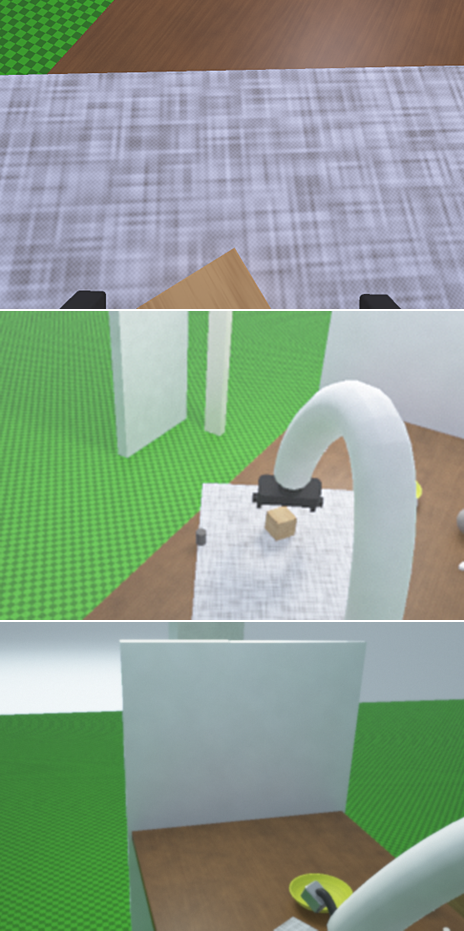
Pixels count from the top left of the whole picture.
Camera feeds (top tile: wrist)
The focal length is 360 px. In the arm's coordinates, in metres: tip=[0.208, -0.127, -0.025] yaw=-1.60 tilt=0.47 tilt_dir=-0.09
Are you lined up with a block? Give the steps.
Block: pixel (212, 296)
Where the gripper would land: (232, 306)
Error right in the picture ≈ -0.009 m
Error up in the picture ≈ 0.004 m
Picture right, in the arm's axes = (cos(yaw), sin(yaw)) = (cos(-1.60), sin(-1.60)) = (-0.029, -1.000)
Picture up, in the arm's axes = (-sin(yaw), cos(yaw)) = (1.000, -0.029)
Move = error right × picture right + error up × picture up = -0.009 × (-0.029, -1.000) + 0.004 × (1.000, -0.029) = (0.004, 0.009) m
Target = tip + move = (0.208, -0.127) + (0.004, 0.009) = (0.212, -0.118) m
Distance to move = √(0.004² + 0.009²) = 0.010 m
Lined up (within 0.02 m)? 0.010 < 0.02, so yes
